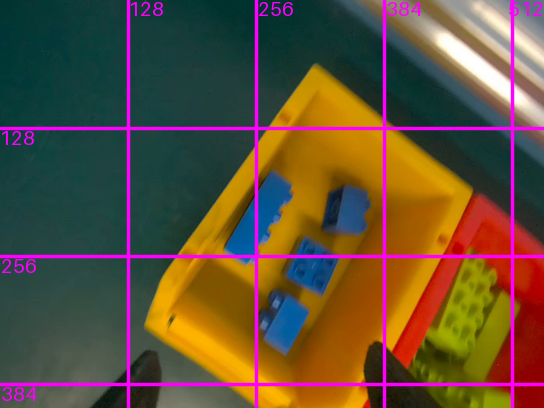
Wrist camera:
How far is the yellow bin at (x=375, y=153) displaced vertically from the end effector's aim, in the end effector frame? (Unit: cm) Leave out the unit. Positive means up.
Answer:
+3.8
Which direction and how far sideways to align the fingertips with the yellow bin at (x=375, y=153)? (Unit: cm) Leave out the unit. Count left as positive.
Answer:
-7.8
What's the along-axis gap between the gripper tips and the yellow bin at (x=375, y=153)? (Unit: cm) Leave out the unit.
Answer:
10.3
